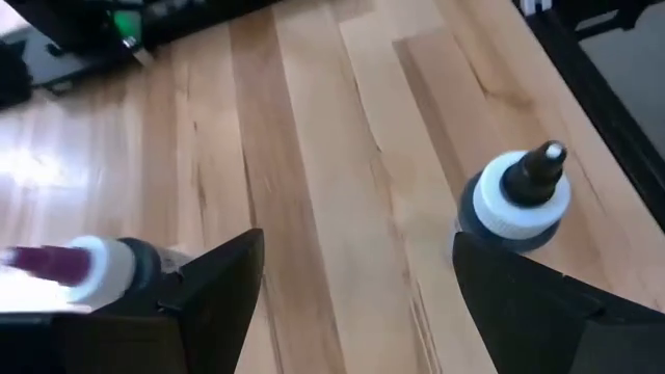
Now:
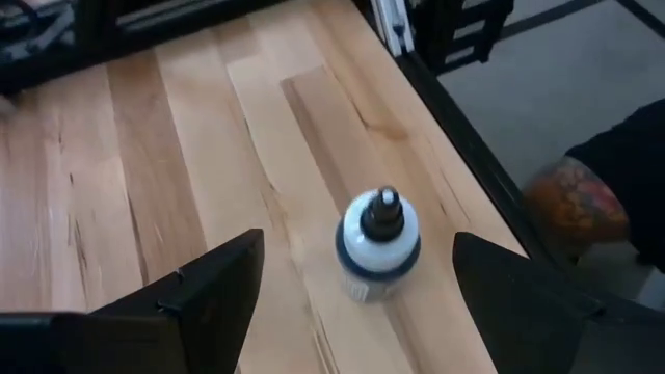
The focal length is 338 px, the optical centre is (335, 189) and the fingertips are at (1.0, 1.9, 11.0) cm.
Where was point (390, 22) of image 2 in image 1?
out of view
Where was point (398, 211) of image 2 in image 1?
[559, 170]
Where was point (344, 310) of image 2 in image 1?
[444, 280]
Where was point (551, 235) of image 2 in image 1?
out of view
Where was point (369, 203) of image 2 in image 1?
[520, 159]
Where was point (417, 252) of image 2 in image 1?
[557, 226]
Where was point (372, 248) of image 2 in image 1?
[511, 212]
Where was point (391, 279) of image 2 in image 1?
[520, 251]
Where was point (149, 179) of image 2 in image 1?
[261, 132]
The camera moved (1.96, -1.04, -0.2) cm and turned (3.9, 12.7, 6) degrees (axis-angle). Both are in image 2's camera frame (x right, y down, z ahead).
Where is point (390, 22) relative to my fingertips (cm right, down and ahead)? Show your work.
Same point in image 1: out of view, so can't triangulate
Depth by eye ~ 27.3 cm
Right of the camera = (x - centre x) * depth / focal length = (390 - 335) * 27.3 / 338 = 4.4 cm
Down from the camera = (y - centre y) * depth / focal length = (22 - 189) * 27.3 / 338 = -13.5 cm
Offset = (right, down, depth) - fingertips = (4.4, -13.5, 27.3) - (1.0, 1.9, 11.0) = (3.4, -15.4, 16.3) cm
Between the fingers? no
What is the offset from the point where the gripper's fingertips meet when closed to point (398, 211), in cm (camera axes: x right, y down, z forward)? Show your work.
Same point in image 1: (559, 170)
Lens distortion: small
With the camera's turn undone = (559, 170) rotated by (-3.9, -12.7, -6) degrees = (462, 177)
Parallax in x = 462 - 398 = 64 px
Pixels from centre = 462 - 335 = 127 px
Depth = (focal length * move right - pixels from centre * move ahead) / parallax = (338 * 1.96 - 127 * (-0.2)) / 64 = (662.48 - (-25.4)) / 64 = 687.88 / 64 = 10.7 cm
Right of the camera = (x - centre x) * depth / focal length = (398 - 335) * 10.7 / 338 = 2.0 cm
Down from the camera = (y - centre y) * depth / focal length = (211 - 189) * 10.7 / 338 = 0.7 cm
Offset = (right, down, depth) - fingertips = (2.0, 0.7, 10.7) - (1.0, 1.9, 11.0) = (1.0, -1.2, -0.3) cm
Between the fingers? maybe
